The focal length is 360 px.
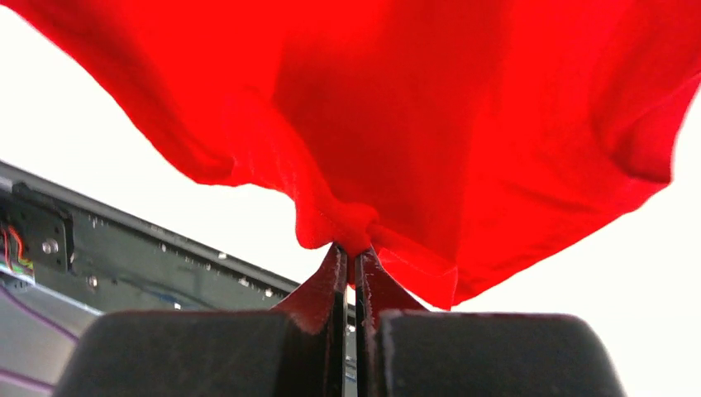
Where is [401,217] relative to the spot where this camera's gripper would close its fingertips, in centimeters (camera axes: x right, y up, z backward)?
(3.7, 0.7, -12.5)

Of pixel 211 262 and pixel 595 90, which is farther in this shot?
pixel 211 262

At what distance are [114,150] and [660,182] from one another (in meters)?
0.430

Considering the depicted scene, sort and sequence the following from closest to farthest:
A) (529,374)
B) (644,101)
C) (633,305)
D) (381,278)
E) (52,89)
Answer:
(529,374) → (381,278) → (644,101) → (633,305) → (52,89)

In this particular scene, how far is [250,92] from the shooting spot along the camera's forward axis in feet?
0.873

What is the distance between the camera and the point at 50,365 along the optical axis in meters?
0.466

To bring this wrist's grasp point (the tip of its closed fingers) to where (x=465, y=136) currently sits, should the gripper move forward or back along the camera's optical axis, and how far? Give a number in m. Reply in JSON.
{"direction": "forward", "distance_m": 0.096}

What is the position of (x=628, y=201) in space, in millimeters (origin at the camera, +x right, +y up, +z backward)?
(184, 1, -236)

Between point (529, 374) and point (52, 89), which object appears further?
point (52, 89)

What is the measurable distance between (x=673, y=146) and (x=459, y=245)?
146mm

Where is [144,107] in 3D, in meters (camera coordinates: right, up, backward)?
(-0.168, 0.076, -0.284)

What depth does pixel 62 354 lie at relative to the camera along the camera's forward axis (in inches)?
17.75

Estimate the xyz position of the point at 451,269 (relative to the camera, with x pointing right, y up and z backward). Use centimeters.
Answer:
(7.7, -5.2, -28.1)

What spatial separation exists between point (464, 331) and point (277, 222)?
0.954ft

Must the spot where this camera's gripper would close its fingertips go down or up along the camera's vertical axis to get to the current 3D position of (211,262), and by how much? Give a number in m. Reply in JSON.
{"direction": "down", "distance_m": 0.040}

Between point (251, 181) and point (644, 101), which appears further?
point (251, 181)

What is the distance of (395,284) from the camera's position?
0.307 feet

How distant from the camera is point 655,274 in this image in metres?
0.254

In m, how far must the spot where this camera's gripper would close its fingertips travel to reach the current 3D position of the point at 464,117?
0.141

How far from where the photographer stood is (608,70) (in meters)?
0.215

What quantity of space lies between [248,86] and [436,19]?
0.459ft

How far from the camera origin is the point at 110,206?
352mm

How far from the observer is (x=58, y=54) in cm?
29.9

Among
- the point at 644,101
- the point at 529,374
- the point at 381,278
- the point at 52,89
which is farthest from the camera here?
the point at 52,89

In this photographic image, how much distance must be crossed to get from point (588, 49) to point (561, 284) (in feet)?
0.550

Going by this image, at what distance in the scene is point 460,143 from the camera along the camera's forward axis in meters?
0.248

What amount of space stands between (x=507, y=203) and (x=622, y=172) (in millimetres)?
73
